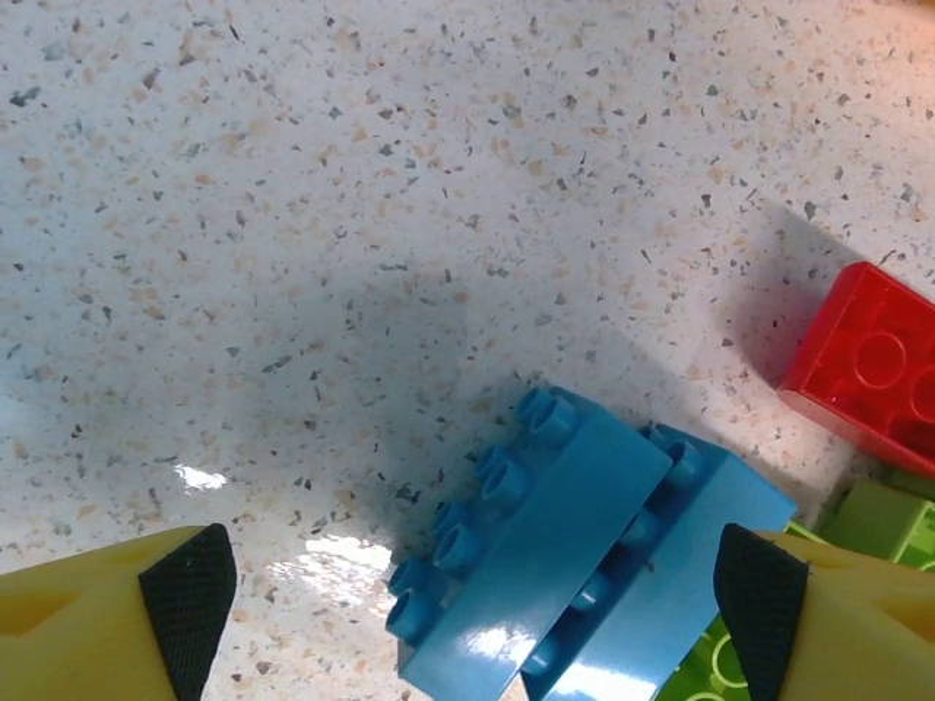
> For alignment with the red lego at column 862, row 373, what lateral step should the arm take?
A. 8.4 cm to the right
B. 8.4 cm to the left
A. 8.4 cm to the right
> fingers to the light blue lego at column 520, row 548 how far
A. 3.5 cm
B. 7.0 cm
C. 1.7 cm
C. 1.7 cm
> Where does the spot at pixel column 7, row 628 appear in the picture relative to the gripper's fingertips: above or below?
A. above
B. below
B. below
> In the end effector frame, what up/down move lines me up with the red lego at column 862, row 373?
1.2 cm up
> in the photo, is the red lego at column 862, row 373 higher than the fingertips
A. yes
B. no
A. yes
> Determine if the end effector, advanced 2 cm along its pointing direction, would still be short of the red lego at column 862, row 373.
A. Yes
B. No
A. Yes
